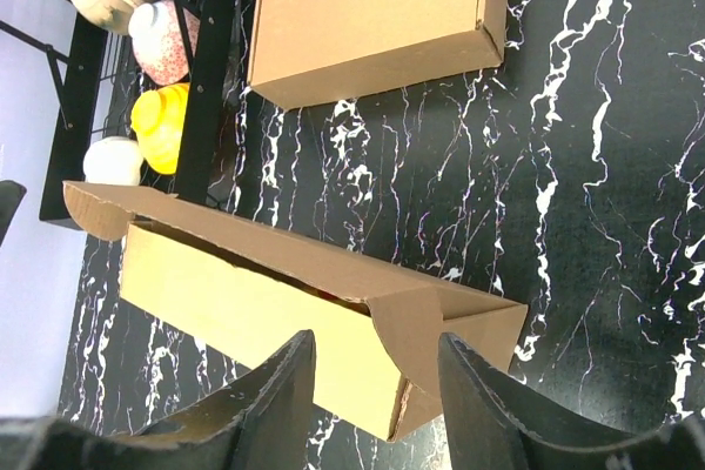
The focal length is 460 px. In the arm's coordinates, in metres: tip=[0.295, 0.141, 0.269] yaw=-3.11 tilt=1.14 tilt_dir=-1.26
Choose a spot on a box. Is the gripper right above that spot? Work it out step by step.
Box: at (324, 46)
Going straight down, the gripper lands at: (546, 351)
Offset right in the image ≈ -0.169 m
Offset up in the image ≈ 0.294 m
Image right, in the arm's axes = (cos(yaw), sin(yaw)) = (cos(-3.11), sin(-3.11)) = (-1.000, -0.032)
Image up, in the arm's axes = (-sin(yaw), cos(yaw)) = (0.032, -1.000)
Move = offset right × image right + offset up × image up = -0.169 × (-1.000, -0.032) + 0.294 × (0.032, -1.000) = (0.178, -0.289) m
Target = tip + move = (0.295, 0.141) + (0.178, -0.289) = (0.473, -0.148) m
Length of the move = √(0.178² + (-0.289)²) = 0.339 m
Lined up (within 0.02 m)? 0.339 ≥ 0.02, so no
